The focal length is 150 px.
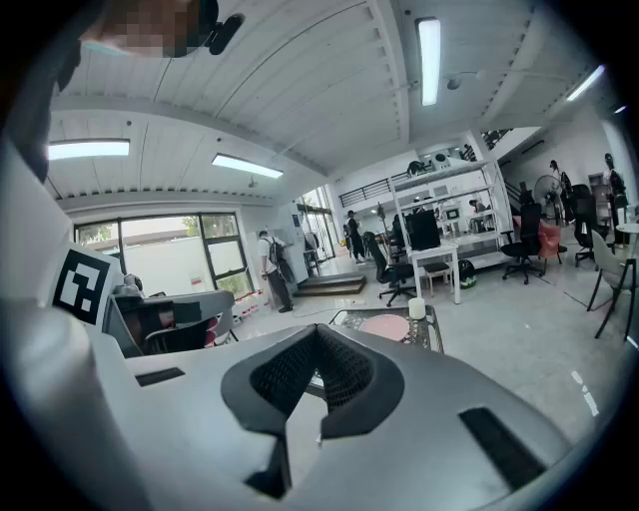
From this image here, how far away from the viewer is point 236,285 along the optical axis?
3.240 m

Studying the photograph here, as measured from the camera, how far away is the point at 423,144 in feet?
7.203

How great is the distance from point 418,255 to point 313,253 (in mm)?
3830

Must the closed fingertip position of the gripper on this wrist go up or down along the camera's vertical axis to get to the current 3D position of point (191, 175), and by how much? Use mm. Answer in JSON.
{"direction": "up", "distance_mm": 1322}

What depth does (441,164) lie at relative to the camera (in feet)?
6.325

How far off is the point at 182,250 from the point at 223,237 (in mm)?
954

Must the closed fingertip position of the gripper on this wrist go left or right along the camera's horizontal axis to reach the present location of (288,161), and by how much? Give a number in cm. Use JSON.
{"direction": "left", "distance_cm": 51.1}

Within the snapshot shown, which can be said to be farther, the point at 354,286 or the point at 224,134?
the point at 354,286

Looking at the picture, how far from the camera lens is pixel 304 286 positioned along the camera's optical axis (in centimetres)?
384.1

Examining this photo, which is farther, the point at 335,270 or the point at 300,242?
the point at 300,242

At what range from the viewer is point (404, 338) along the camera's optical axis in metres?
0.580

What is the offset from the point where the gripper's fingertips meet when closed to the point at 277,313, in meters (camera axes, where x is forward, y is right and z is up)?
(2.730, -0.835, -1.181)

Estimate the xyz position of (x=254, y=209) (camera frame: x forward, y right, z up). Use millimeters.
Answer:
(3668, -1692, 1129)

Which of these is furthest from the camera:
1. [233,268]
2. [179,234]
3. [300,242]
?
[300,242]

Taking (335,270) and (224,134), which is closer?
(224,134)

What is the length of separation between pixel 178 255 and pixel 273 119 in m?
2.899

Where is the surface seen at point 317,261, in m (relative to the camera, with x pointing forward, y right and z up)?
(5.045, -0.072, -0.324)

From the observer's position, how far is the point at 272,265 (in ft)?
9.064

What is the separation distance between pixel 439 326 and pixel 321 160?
3.293m

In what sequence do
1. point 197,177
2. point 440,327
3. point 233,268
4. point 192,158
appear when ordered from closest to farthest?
point 440,327
point 192,158
point 197,177
point 233,268

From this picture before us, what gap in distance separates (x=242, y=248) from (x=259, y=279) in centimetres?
91.6

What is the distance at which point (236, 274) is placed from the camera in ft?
10.784

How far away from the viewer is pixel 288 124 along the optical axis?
1633 mm

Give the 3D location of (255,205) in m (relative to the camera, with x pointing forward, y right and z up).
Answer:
(3.681, -1.676, 1.241)

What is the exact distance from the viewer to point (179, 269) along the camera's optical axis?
2285mm

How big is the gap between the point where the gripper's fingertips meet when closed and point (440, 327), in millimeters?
1828

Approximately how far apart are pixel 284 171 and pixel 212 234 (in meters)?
2.090
